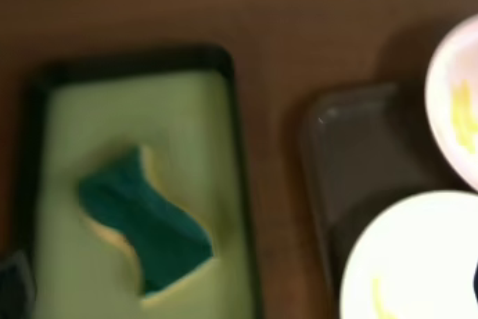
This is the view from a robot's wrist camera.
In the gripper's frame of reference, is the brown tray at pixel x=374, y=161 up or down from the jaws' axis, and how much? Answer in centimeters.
The up/down offset of the brown tray at pixel x=374, y=161 from the tool axis, in the end effector's frame, is 15.0 cm down.
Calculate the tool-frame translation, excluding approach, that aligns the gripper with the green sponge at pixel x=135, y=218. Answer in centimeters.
Move the gripper 9.7 cm to the left and 16.3 cm down.
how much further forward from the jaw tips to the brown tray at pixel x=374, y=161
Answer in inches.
Still 10.7 in.
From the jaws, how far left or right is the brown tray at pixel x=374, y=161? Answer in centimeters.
It's 10.6 cm to the right.
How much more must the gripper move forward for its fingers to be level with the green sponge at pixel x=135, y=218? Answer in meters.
Approx. 0.211 m.
